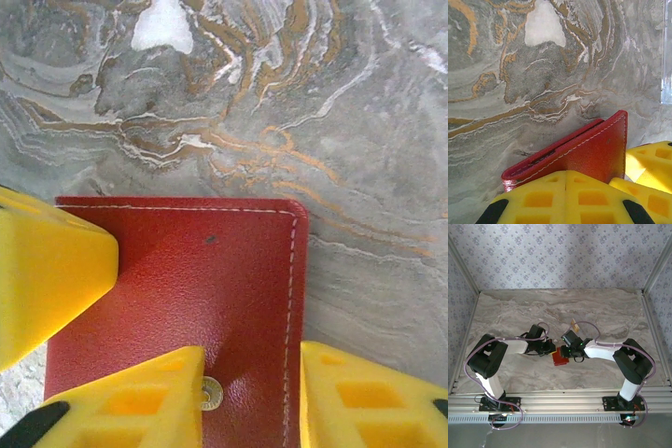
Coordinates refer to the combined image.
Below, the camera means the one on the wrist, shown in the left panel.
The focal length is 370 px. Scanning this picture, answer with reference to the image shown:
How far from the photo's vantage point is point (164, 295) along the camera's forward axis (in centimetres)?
10.4

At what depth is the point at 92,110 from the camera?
0.12 meters

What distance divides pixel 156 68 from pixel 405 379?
0.349ft

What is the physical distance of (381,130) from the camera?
0.09m

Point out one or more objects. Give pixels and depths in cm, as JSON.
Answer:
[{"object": "card holder", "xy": [217, 280], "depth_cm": 9.8}]

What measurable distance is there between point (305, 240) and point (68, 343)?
0.268 ft

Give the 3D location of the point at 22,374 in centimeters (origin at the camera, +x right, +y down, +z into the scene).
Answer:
(-7.4, 5.6, 13.8)

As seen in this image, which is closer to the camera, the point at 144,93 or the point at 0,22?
the point at 144,93

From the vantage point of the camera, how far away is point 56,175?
0.13m

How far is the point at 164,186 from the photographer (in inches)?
4.48

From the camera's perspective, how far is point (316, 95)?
0.315 feet

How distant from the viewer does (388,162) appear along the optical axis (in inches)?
3.55

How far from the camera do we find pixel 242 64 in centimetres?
10.3

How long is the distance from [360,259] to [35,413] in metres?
0.08

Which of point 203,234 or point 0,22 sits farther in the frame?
point 0,22

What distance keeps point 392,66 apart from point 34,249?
0.313 ft

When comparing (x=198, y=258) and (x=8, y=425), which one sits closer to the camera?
(x=198, y=258)

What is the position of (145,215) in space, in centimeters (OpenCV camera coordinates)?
(-2.2, -0.3, 10.7)
